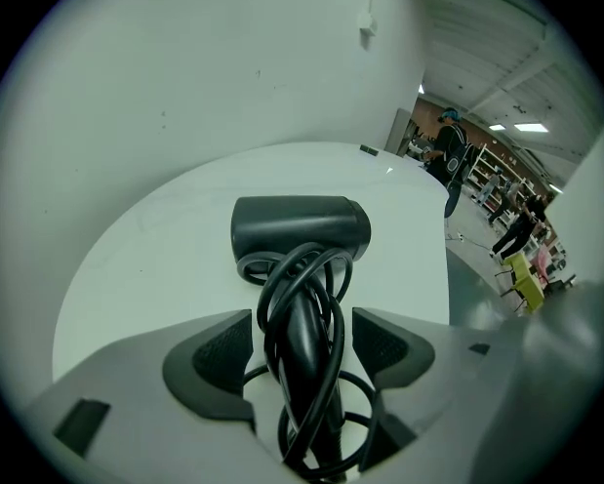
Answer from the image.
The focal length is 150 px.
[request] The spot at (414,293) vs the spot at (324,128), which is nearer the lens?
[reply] the spot at (414,293)
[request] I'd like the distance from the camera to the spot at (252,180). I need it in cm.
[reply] 27.3cm
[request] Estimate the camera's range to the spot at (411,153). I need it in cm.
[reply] 225.7cm
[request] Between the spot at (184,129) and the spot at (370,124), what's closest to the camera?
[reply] the spot at (184,129)
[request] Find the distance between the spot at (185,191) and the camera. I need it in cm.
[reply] 23.3cm
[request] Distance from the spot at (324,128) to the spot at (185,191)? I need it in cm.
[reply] 57.3cm
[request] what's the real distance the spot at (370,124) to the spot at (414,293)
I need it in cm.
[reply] 108.8cm
